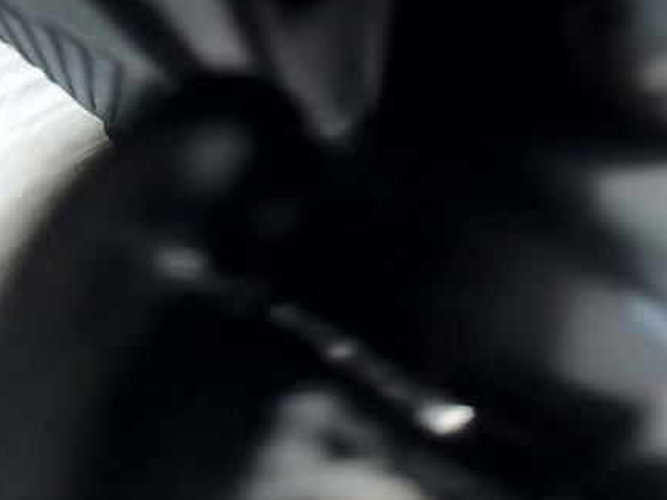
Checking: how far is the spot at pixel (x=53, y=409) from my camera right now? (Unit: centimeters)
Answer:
Roughly 9.9 centimeters from the viewpoint.
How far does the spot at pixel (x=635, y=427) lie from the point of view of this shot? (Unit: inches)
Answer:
Maybe 3.5 inches.
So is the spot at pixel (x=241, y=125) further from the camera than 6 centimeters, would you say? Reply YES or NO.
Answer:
YES.
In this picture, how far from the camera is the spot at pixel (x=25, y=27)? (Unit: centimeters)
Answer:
8.1 centimeters, roughly.
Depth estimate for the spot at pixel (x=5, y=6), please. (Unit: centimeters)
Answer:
I'd say 8.2 centimeters.
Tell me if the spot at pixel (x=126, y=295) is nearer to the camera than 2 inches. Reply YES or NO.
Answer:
NO.
